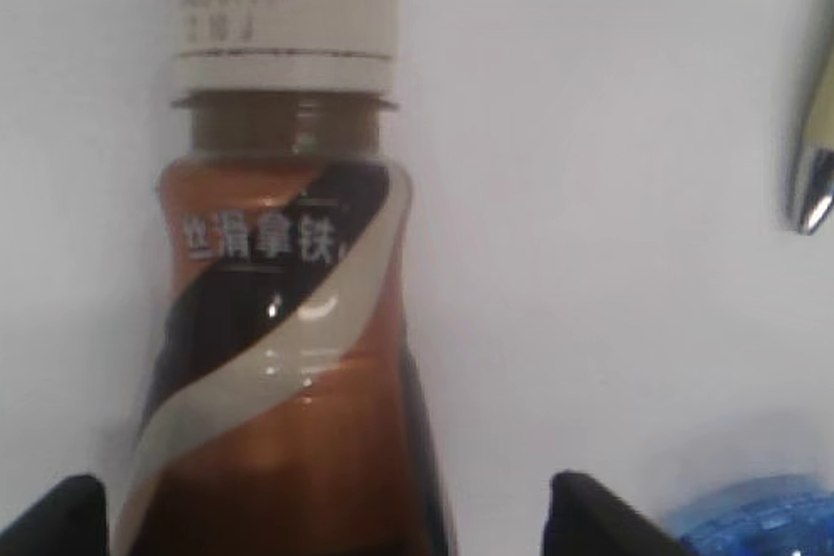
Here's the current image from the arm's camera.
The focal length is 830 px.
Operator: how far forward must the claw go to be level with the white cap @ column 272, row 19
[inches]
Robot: About 0.4 inches along the axis.
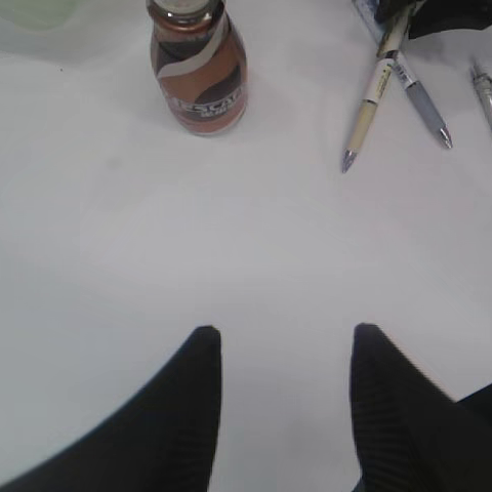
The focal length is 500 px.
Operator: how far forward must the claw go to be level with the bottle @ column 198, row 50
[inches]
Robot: About 7.1 inches along the axis.
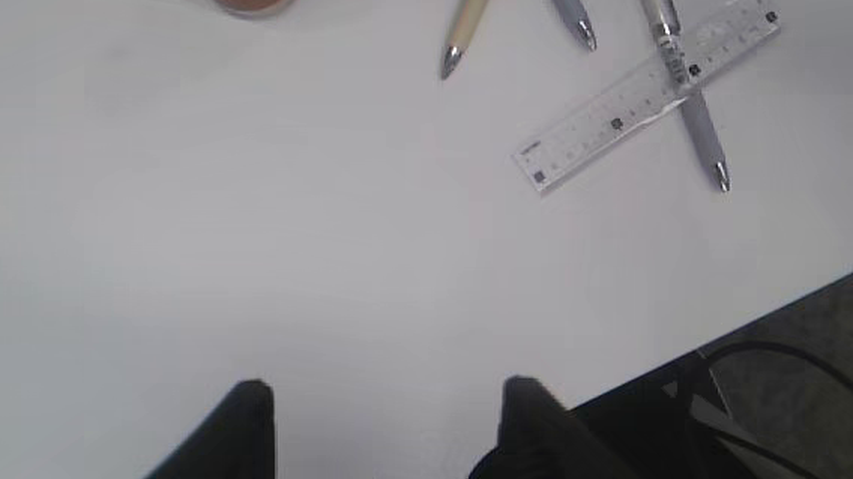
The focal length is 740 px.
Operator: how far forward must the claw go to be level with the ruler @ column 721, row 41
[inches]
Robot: About 12.6 inches along the axis.
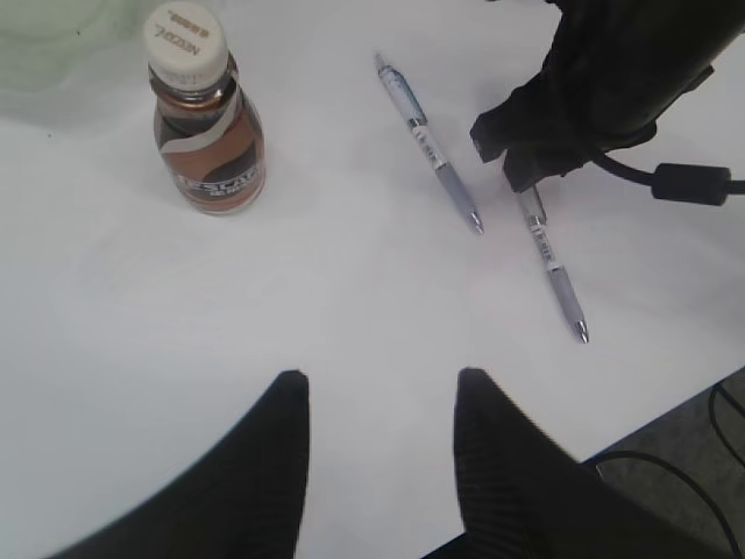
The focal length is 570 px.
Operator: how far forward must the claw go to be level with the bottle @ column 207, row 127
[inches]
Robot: About 7.0 inches along the axis.
